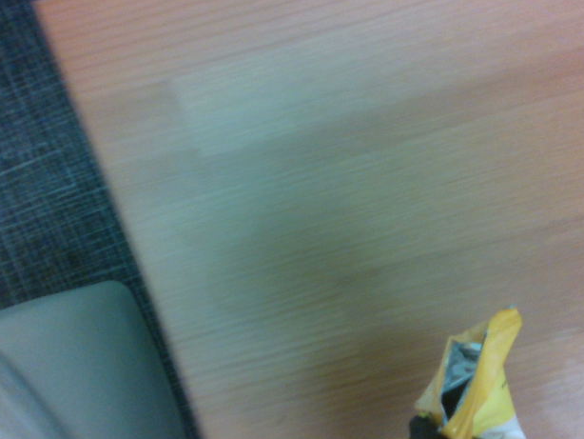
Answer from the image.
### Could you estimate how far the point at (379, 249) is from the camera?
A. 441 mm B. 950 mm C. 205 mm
A

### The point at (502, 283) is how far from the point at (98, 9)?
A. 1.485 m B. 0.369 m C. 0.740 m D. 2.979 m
B

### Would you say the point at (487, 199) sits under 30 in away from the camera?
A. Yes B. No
A

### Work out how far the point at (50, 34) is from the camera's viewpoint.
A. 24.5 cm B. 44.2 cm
B

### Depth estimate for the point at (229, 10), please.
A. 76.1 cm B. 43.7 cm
B

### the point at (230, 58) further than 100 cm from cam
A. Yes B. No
B

